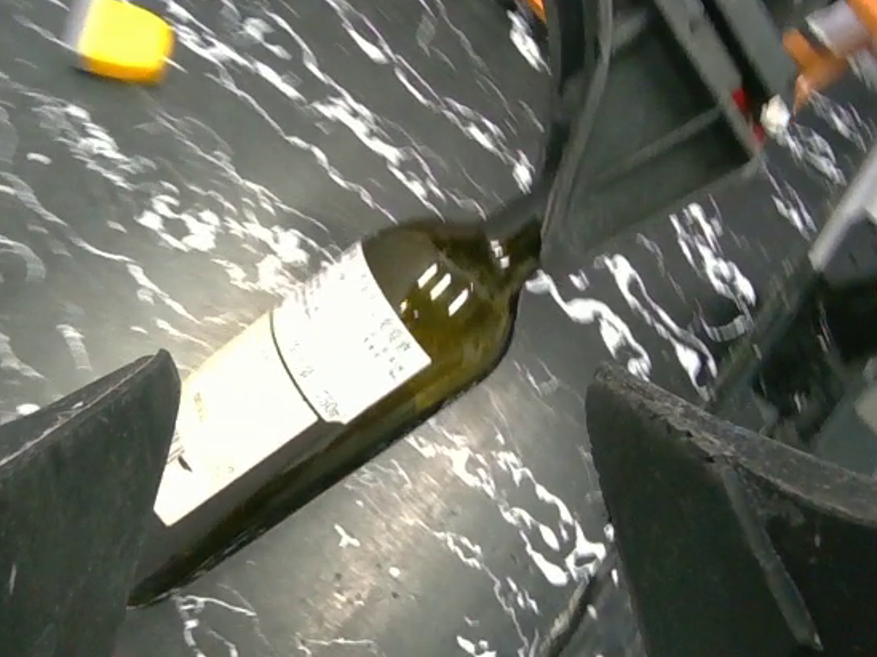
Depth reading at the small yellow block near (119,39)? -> Approximately 16.3 inches
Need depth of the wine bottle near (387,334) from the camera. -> Approximately 9.6 inches
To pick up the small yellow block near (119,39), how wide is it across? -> Approximately 2.4 inches
